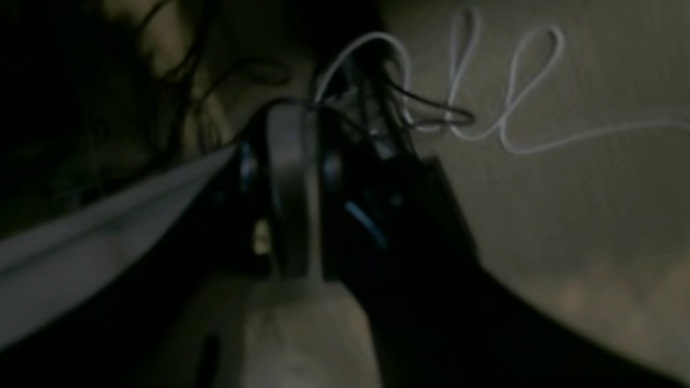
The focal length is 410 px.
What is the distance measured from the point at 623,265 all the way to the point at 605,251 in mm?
34

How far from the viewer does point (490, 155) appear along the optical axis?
27.40 inches

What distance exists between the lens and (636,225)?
0.670 metres

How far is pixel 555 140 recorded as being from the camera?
661 mm

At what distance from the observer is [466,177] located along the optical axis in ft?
2.361

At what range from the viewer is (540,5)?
60.0 centimetres

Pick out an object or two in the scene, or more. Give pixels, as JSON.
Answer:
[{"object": "looped white cable", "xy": [511, 103]}]

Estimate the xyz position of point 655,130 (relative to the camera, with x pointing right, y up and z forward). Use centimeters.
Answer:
(44.1, 9.2, 61.6)

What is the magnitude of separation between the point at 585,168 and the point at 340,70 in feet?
1.340

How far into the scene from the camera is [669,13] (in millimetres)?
564

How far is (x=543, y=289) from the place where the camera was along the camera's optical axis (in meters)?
0.750

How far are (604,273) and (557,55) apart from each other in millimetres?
363

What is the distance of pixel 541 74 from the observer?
2.077 feet

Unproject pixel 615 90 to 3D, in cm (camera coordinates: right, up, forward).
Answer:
(38.7, 15.1, 61.3)
